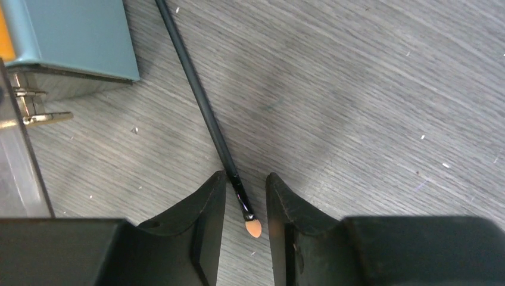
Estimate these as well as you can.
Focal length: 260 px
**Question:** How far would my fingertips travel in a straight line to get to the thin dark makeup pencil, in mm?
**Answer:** 49

